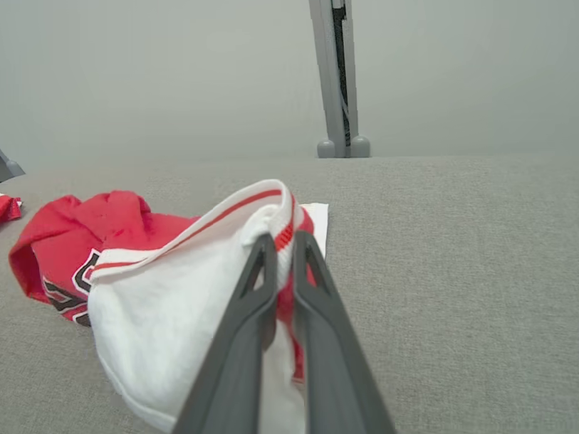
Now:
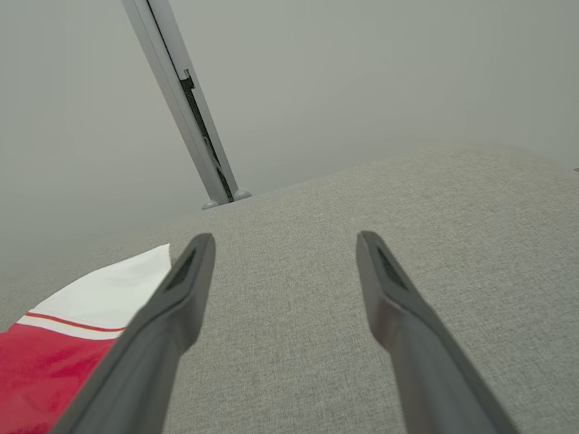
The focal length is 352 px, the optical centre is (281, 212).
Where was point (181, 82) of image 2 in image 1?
[334, 10]
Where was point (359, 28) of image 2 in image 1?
out of view
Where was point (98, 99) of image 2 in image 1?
[247, 14]
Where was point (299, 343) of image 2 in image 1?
[409, 342]
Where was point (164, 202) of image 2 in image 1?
[283, 129]
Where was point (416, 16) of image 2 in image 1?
out of view
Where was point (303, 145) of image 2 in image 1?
[442, 103]
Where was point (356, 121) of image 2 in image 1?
[514, 90]
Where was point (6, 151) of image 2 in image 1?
[155, 50]
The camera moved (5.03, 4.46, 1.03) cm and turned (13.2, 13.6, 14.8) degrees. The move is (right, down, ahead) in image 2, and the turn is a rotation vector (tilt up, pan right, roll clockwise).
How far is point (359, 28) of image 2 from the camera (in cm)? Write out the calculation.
In image 1: out of view, so can't triangulate
Depth by eye: about 61.9 cm
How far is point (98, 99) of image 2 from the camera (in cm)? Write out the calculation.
In image 1: (247, 14)
Lens distortion: small
With the camera's turn undone = (247, 14) rotated by (-13.2, -13.6, -14.8) degrees = (128, 125)
Disparity in x = 128 - 98 = 30 px
Pixels from centre = 128 - 281 = -153 px
Depth = (focal length * move right - pixels from centre * move ahead) / disparity = (352 * 5.03 - (-153) * 1.03) / 30 = (1770.56 - (-157.59)) / 30 = 1928.15 / 30 = 64.3 cm
